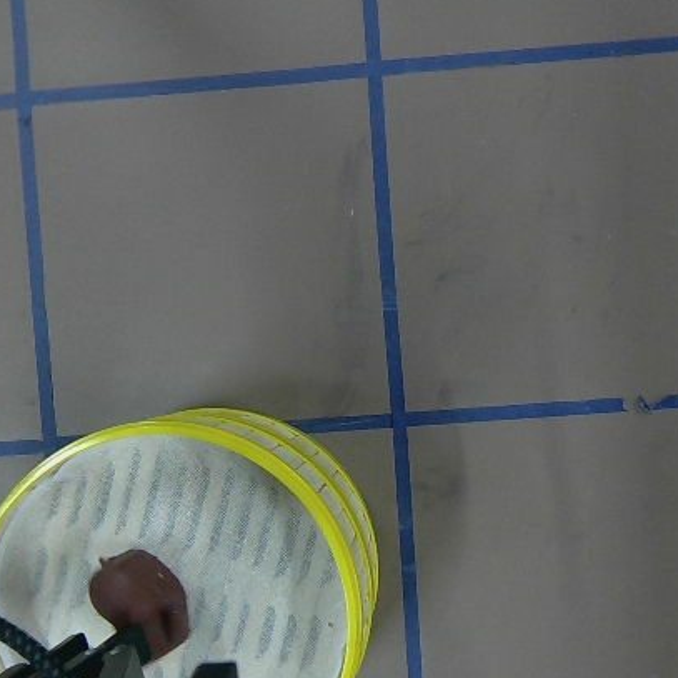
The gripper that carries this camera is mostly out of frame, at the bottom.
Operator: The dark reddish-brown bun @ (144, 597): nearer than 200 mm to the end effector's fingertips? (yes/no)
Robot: no
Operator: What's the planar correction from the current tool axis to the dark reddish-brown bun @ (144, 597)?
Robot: left: 159 mm / down: 79 mm
